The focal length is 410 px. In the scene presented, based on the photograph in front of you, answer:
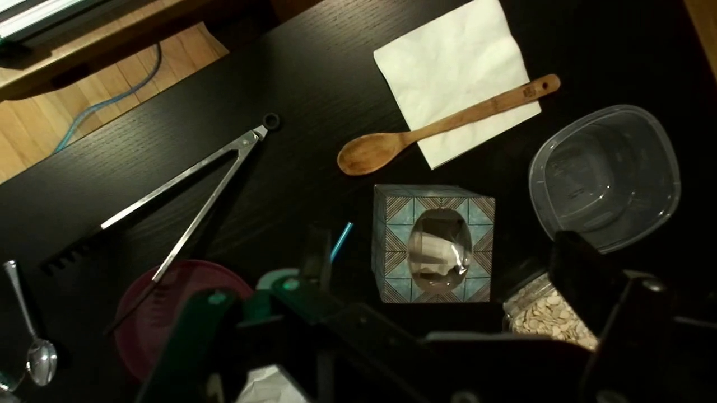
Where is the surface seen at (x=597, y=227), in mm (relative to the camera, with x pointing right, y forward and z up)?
(303, 524, -32)

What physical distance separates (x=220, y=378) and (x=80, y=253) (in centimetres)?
55.6

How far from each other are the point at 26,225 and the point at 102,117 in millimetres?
882

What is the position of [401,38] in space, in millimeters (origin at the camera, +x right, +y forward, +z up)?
(52, 523, 210)

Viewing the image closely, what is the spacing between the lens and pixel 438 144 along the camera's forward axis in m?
0.538

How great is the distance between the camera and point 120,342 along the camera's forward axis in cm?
54.2

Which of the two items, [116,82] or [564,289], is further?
[116,82]

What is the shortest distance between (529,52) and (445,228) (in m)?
0.266

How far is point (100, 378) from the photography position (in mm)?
553

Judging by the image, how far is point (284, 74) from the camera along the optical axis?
1.712ft

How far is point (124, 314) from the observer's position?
53.2 centimetres

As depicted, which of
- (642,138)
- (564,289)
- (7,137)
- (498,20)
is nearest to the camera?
(564,289)

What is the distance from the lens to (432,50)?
0.527 m

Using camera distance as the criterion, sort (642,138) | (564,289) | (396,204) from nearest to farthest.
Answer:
(564,289) < (396,204) < (642,138)

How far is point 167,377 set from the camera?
0.267 feet

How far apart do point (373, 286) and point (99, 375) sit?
15.24 inches

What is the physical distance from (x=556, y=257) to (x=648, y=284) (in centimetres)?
4.0

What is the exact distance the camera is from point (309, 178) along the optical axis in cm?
54.0

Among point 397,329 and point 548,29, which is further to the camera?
point 548,29

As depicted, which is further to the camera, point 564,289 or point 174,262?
point 174,262

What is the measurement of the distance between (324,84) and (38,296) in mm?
462

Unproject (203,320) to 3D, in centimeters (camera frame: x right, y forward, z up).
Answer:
(-3.8, 9.9, -2.8)

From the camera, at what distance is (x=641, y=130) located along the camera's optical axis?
18.49 inches
